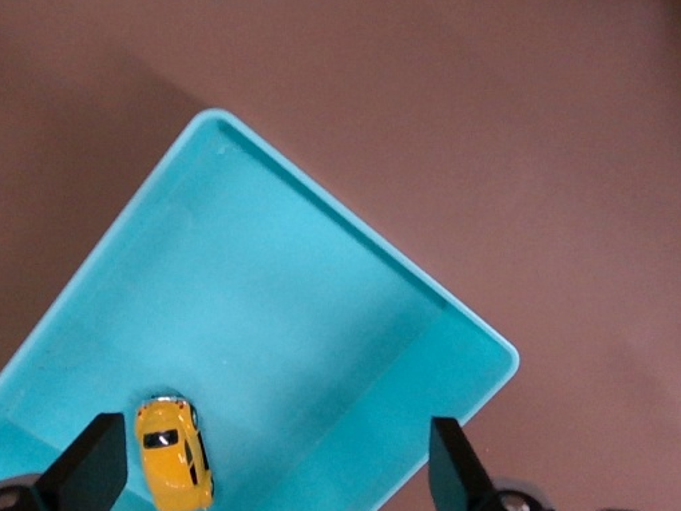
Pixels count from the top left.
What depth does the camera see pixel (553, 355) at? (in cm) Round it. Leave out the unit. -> 44
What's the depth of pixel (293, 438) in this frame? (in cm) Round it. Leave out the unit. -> 43
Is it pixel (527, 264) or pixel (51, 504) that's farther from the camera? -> pixel (527, 264)
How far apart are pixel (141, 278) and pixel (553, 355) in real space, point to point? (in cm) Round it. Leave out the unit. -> 33
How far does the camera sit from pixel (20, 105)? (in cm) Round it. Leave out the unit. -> 33
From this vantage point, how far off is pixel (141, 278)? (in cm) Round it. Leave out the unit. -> 37
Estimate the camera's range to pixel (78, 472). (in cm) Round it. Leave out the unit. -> 12
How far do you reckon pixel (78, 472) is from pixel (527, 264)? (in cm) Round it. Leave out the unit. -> 36
